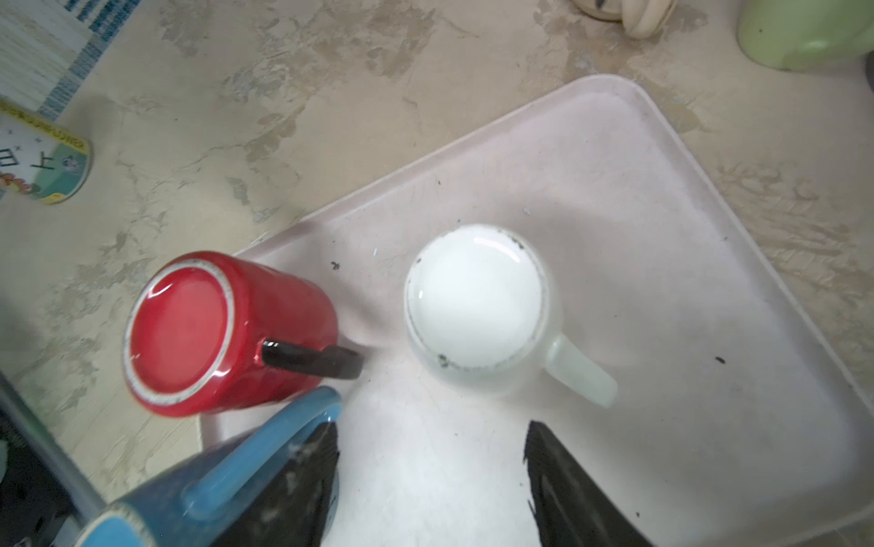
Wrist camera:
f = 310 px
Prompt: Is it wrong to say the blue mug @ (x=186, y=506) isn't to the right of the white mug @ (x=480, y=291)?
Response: No

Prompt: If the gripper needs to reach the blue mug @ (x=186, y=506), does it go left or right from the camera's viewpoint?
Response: Left

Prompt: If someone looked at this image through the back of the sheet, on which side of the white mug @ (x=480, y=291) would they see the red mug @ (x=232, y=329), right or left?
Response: Right

